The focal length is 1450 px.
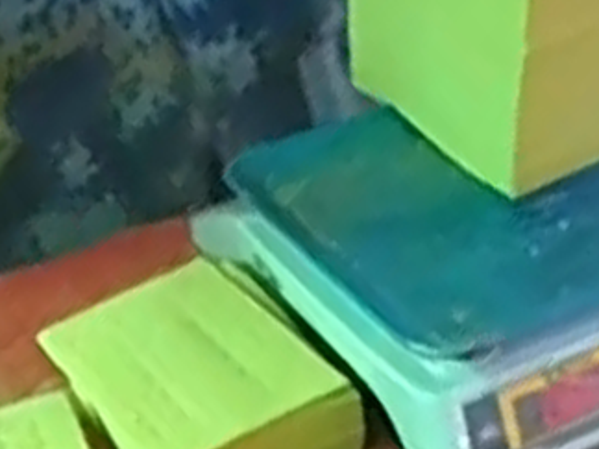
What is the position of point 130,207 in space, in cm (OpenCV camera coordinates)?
(-11.9, -1.1, 103.1)

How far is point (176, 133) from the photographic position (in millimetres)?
1019

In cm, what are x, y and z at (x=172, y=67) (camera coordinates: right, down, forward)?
(-8.6, -10.6, 100.2)

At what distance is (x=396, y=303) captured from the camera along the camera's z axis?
0.71 metres

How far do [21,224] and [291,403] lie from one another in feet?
1.16

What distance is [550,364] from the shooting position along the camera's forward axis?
69.4 centimetres

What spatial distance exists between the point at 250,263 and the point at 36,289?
0.629 ft

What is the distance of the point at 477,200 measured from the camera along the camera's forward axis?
0.78 m

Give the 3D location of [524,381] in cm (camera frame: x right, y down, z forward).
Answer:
(10.9, 7.6, 69.2)

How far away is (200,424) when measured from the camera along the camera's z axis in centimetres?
72.7

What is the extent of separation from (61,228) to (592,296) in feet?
1.45

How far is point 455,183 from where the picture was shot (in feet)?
2.61

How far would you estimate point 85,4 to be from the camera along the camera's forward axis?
95.5 centimetres

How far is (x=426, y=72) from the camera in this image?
800mm

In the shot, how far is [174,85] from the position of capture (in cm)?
100.6

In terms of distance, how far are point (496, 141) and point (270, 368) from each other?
170 mm

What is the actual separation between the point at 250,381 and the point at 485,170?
0.571 ft
